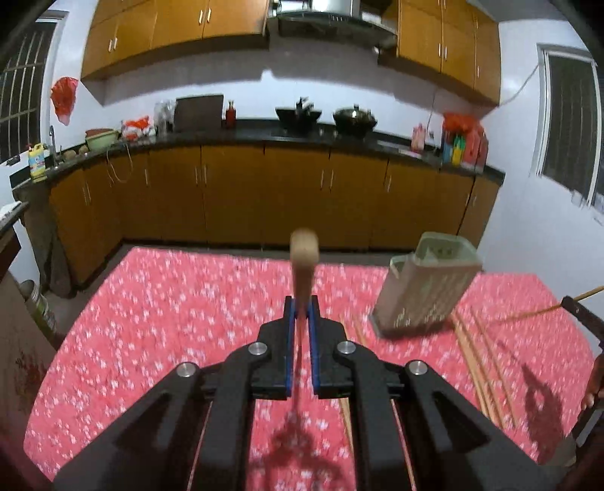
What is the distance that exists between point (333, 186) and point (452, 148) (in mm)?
1261

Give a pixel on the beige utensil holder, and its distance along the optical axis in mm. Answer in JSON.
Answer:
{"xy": [427, 287], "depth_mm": 254}

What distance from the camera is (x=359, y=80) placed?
4.857ft

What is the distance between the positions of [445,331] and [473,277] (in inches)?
4.59

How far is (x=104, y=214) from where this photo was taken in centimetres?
115.8

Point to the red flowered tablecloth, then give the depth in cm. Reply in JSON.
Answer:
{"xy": [170, 302], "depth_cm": 31.9}

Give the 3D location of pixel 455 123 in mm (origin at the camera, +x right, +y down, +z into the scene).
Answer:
(1368, -1089, 1499)

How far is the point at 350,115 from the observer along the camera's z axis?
1.345 meters

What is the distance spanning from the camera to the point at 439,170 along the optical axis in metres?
1.336

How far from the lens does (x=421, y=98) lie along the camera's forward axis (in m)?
1.540

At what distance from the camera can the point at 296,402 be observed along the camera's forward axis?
0.220 m

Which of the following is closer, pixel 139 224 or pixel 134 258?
pixel 134 258

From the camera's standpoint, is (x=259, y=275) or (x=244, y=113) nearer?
(x=259, y=275)

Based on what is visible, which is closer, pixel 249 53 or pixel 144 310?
pixel 144 310

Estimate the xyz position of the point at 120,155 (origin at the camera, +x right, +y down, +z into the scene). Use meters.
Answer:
(-1.201, -0.603, 1.107)

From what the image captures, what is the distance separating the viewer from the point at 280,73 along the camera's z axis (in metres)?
1.432

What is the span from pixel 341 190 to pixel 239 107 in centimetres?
105.8

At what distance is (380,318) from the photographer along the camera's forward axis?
311 mm

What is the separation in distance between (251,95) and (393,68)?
1.201 m
